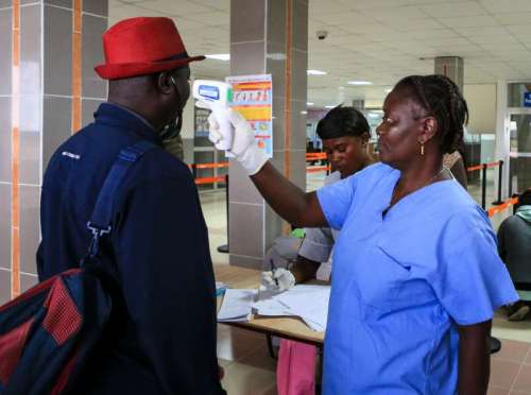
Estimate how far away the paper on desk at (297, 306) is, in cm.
222.9
